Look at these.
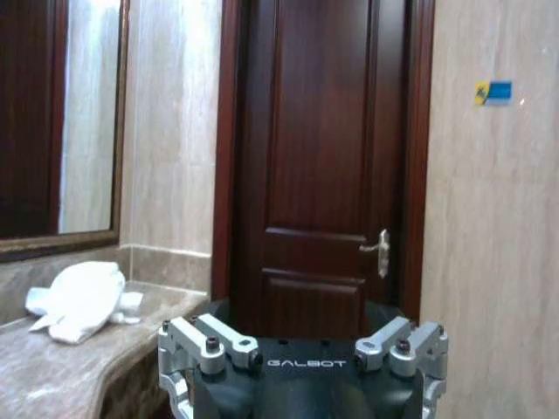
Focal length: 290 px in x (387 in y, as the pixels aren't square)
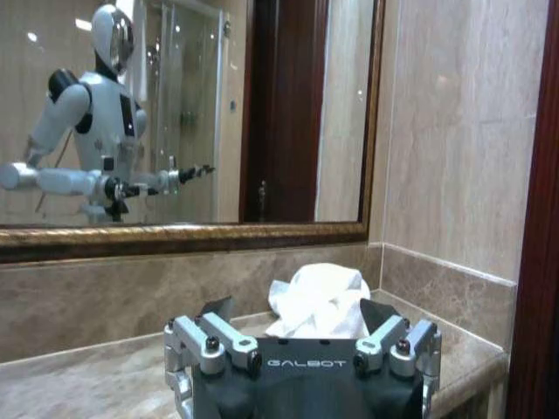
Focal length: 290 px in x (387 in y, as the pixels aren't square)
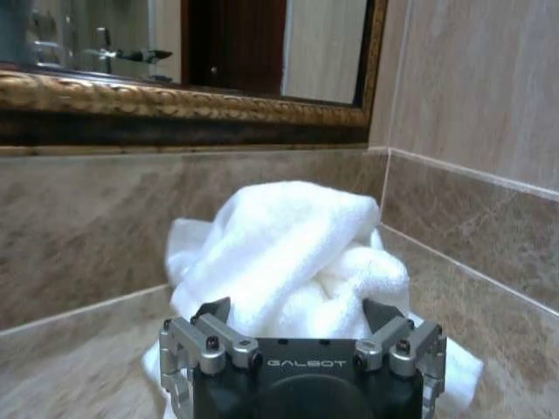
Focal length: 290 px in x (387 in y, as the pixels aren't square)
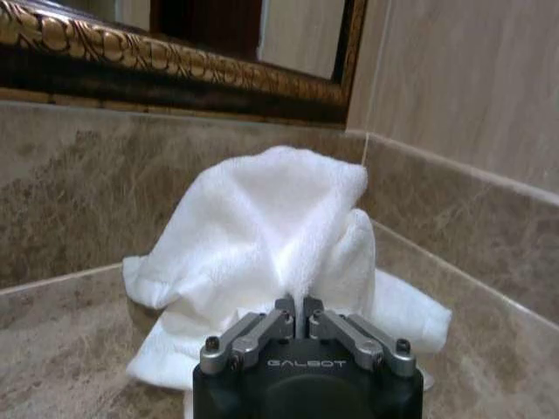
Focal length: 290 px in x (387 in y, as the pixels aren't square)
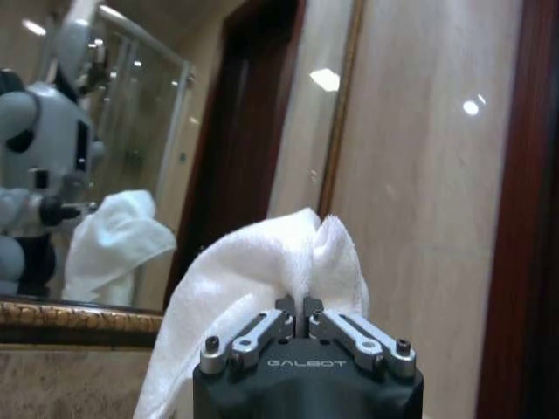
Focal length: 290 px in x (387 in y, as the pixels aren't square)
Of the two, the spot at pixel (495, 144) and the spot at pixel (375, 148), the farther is the spot at pixel (375, 148).
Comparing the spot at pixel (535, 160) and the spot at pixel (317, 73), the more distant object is the spot at pixel (317, 73).
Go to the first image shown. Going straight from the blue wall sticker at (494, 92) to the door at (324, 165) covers 62.9 centimeters.
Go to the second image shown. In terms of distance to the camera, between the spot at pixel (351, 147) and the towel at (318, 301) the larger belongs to the spot at pixel (351, 147).
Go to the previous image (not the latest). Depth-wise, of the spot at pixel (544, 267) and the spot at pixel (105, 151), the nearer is the spot at pixel (105, 151).
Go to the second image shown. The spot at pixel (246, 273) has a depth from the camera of 68.3 centimeters.
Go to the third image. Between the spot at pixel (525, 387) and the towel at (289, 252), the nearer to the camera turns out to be the towel at (289, 252).
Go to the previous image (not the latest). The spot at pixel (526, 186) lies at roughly 37.9 centimeters from the camera.
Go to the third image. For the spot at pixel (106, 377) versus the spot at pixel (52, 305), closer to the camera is the spot at pixel (106, 377).
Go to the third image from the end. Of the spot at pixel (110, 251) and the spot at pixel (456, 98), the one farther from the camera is the spot at pixel (456, 98).
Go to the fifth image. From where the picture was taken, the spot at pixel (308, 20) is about 119.0 centimeters away.
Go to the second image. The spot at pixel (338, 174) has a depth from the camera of 112.1 centimeters.
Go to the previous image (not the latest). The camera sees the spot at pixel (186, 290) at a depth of 21.1 centimeters.
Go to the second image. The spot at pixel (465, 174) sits 74.2 centimeters from the camera.
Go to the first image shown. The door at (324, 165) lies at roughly 118.7 centimeters from the camera.
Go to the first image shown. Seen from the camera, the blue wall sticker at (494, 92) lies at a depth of 101.0 centimeters.
